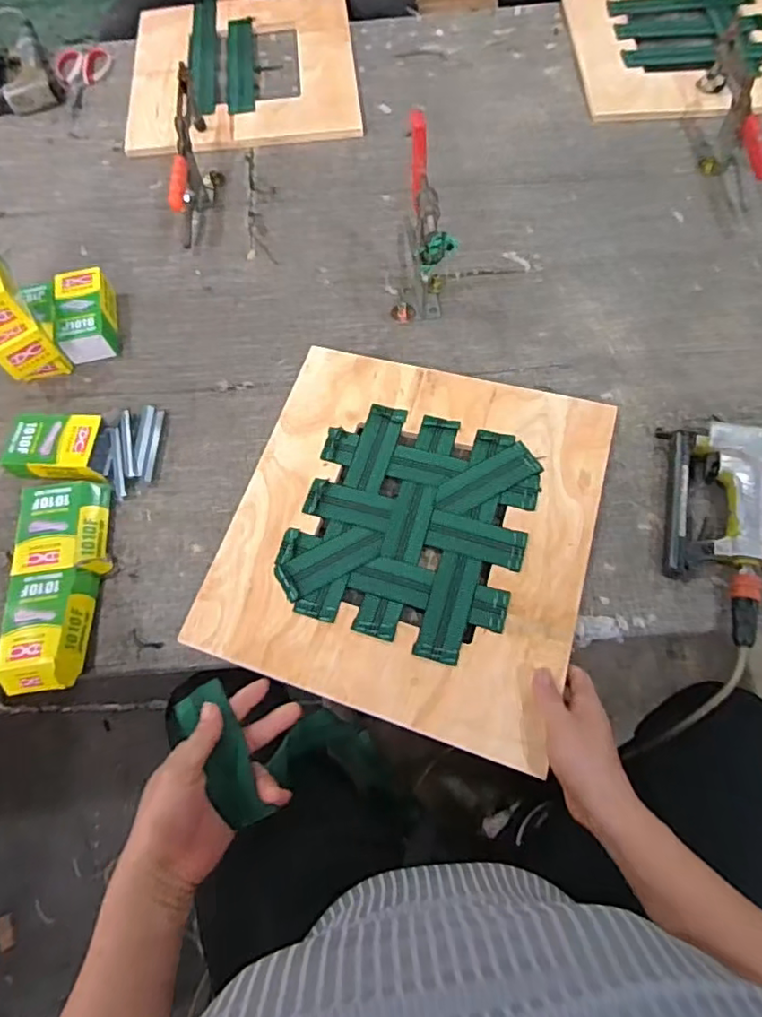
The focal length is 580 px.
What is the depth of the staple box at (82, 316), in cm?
80.9
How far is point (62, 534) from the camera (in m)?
0.68
